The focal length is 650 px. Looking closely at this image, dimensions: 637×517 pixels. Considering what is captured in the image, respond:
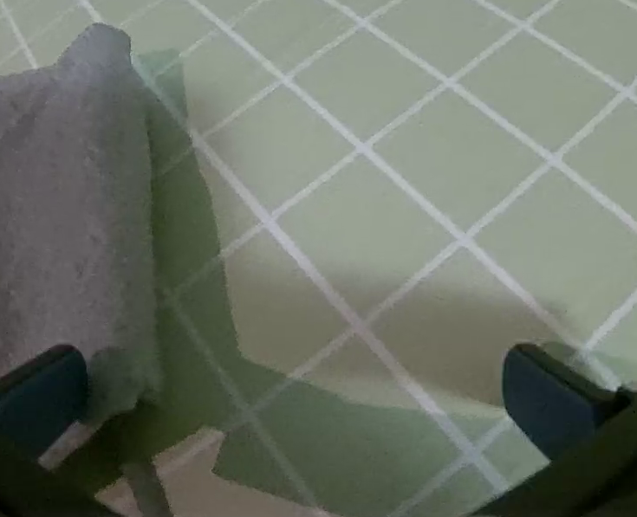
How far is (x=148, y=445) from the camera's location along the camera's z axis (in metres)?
0.178

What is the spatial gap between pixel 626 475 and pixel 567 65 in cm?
16.9

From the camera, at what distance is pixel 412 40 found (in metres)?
0.226

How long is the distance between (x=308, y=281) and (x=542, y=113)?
0.092 metres

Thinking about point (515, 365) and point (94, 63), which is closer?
point (515, 365)

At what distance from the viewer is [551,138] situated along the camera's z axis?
0.192m

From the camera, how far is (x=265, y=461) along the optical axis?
16.9 centimetres

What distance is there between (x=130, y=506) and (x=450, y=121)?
0.507 ft

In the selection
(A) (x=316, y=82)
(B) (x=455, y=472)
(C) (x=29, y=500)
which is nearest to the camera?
(C) (x=29, y=500)

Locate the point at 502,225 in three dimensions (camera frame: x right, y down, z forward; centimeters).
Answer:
(5.3, -0.9, 18.3)

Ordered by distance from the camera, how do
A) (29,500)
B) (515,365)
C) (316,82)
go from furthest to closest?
(316,82) → (515,365) → (29,500)

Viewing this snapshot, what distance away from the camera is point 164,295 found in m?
0.201

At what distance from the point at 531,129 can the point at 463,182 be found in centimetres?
3.0

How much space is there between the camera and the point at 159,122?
0.238 meters

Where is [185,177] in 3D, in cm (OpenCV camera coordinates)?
(-4.7, -2.8, 22.2)

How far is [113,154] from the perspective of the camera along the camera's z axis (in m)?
0.198

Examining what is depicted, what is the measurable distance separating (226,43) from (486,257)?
0.140 meters

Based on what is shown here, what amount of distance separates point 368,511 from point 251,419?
1.64 inches

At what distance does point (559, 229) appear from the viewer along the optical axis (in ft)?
0.583

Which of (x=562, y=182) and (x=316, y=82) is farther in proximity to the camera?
(x=316, y=82)

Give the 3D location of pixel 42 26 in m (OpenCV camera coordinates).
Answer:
(-0.143, -0.117, 0.296)

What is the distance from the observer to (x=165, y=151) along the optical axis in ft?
0.756
